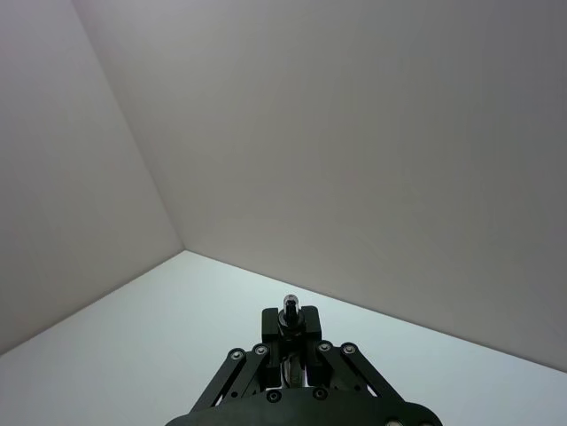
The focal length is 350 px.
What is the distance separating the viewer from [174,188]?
2.509ft

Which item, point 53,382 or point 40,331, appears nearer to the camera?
point 53,382

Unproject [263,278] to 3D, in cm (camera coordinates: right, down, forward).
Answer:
(-4.0, 12.1, 65.0)

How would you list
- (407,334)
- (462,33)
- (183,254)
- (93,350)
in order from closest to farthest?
(462,33) < (407,334) < (93,350) < (183,254)

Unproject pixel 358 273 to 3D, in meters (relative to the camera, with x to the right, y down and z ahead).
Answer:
(0.104, 0.086, 0.494)

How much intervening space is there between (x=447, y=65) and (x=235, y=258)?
1.821ft

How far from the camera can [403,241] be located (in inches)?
16.14

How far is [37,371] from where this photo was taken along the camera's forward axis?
593 millimetres

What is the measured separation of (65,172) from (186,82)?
1.111ft

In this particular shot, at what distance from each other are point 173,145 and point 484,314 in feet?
1.89

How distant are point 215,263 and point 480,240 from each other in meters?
0.55

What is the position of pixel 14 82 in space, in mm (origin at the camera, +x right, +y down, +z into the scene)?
(-481, -231, 614)

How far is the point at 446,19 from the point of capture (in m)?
0.27

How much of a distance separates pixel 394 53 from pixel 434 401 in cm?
35.9

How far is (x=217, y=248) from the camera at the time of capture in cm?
76.8

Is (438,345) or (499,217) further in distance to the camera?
(438,345)

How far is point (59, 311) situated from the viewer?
2.344ft

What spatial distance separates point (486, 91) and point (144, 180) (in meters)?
0.72

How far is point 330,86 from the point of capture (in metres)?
0.37

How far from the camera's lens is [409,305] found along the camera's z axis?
1.496 ft

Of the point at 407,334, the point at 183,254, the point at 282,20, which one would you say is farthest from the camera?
the point at 183,254

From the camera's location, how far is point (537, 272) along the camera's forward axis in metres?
0.32
